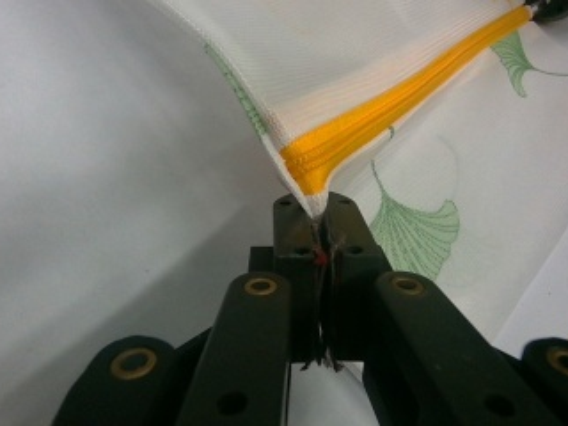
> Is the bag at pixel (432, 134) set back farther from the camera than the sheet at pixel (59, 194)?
yep
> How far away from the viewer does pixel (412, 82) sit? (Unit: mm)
187 millimetres
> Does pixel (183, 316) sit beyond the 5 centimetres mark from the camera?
yep
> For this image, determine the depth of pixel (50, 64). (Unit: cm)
13.0 centimetres
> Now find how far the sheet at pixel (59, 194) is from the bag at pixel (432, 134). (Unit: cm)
15.9 centimetres
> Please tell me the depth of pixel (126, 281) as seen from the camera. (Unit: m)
0.118 metres
